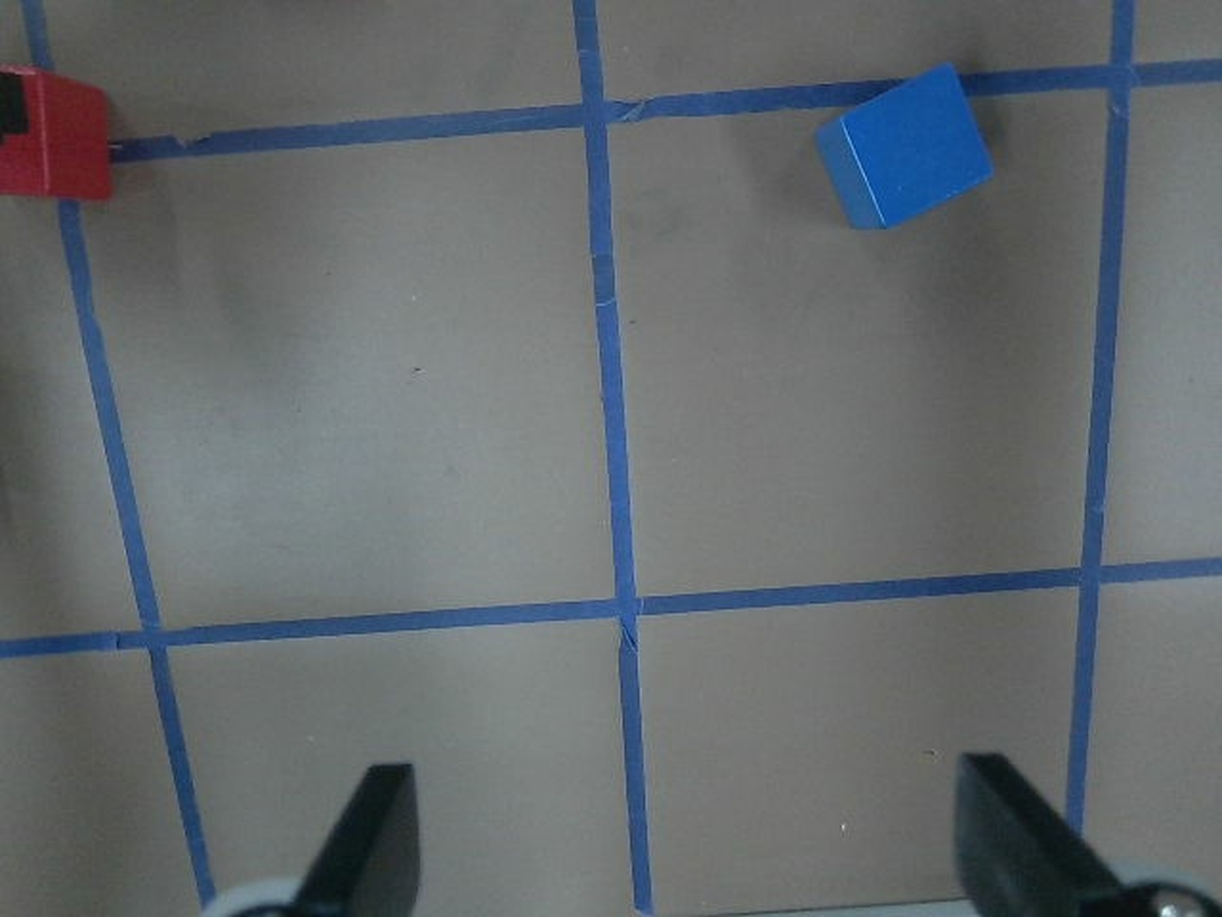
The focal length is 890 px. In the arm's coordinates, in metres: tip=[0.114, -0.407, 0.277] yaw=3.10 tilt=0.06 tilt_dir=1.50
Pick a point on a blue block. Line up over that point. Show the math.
Blue block: pixel (905, 151)
Going straight down, the gripper lands at: (640, 477)
Offset right in the picture ≈ 0.108 m
Offset up in the picture ≈ 0.142 m
Picture right, in the arm's axes = (cos(yaw), sin(yaw)) = (cos(3.10), sin(3.10)) = (-0.999, 0.042)
Picture up, in the arm's axes = (-sin(yaw), cos(yaw)) = (-0.042, -0.999)
Move = offset right * picture right + offset up * picture up = 0.108 * (-0.999, 0.042) + 0.142 * (-0.042, -0.999) = (-0.114, -0.137) m
New position = tip + move = (0.114, -0.407) + (-0.114, -0.137) = (0.000, -0.544) m
Distance to move = sqrt((-0.114)^2 + (-0.137)^2) = 0.178 m
Lined up to begin with (within 0.02 m)? 0.178 >= 0.02, so no
